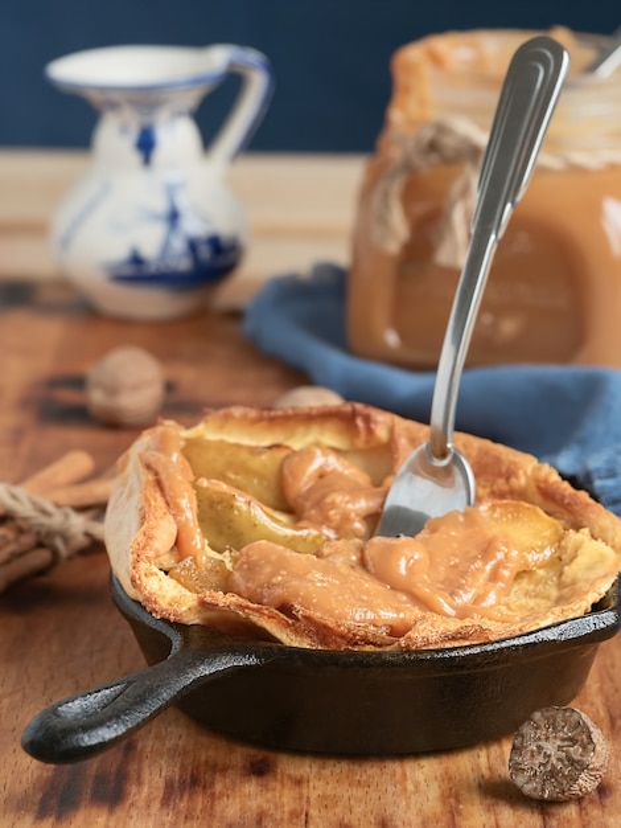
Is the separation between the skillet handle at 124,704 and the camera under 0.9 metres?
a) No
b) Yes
b
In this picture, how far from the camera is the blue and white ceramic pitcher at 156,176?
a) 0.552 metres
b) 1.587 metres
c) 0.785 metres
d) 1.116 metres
c
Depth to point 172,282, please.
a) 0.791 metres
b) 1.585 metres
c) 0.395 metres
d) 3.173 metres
a
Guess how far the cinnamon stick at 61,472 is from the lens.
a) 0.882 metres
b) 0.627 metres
b
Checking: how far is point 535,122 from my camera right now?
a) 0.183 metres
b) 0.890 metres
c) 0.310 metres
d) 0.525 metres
d
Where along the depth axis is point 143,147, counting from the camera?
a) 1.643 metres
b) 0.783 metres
b
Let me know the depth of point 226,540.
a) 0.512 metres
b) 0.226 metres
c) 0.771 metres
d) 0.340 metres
a
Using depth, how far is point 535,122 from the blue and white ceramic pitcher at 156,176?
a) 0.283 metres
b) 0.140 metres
a
